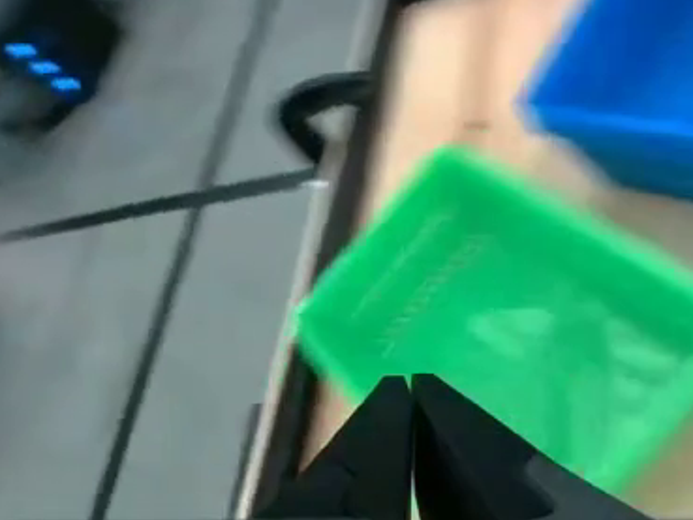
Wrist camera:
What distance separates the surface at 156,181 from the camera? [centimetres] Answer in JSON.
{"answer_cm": 223.2}

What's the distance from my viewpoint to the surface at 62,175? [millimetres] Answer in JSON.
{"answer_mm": 2711}

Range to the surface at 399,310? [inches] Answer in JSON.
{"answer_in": 12.9}

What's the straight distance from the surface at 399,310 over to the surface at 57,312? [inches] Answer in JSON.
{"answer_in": 85.9}

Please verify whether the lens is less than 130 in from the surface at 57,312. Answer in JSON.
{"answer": true}

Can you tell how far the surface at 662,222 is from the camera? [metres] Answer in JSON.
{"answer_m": 0.292}

